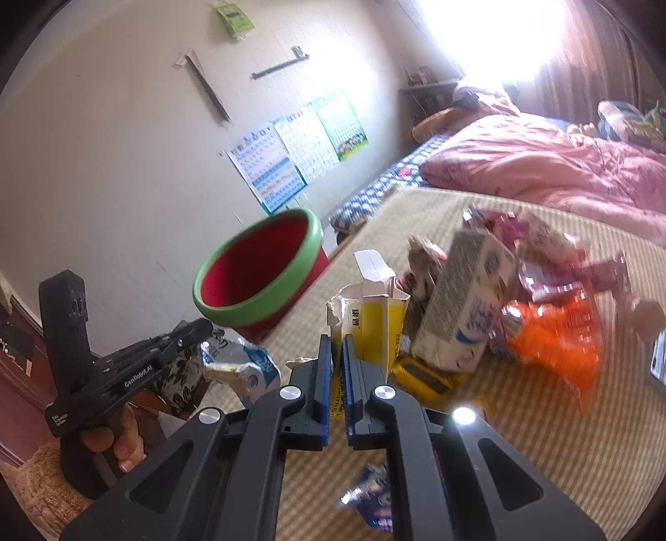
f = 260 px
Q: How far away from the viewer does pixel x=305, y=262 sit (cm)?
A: Maybe 33.5 centimeters.
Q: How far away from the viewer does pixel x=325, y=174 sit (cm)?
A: Somewhere near 191.8 centimeters.
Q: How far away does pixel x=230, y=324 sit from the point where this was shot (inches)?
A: 13.1 inches, roughly.
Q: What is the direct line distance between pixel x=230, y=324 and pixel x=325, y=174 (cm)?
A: It comes to 183.0 centimeters.
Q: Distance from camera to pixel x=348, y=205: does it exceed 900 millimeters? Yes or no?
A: Yes
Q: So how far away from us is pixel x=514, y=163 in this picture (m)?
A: That's 0.650 meters.
